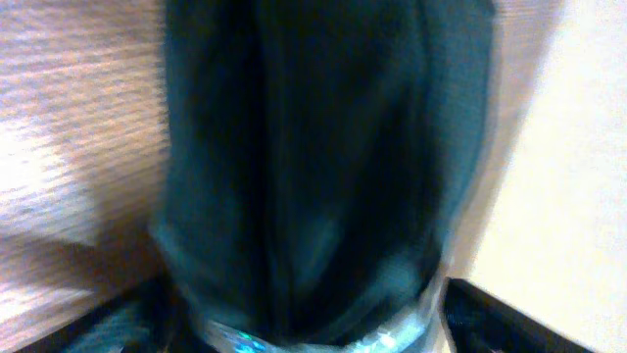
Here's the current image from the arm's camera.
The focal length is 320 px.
The horizontal offset in the image from the tool tip to the black garment at (327, 91) is 0.2 inches to the right.
Looking down the gripper's axis, the fingertips are behind the black garment at (327, 91) by 1.3 inches.
To point straight at the black garment at (327, 91), the robot's hand shifts in its camera picture up.
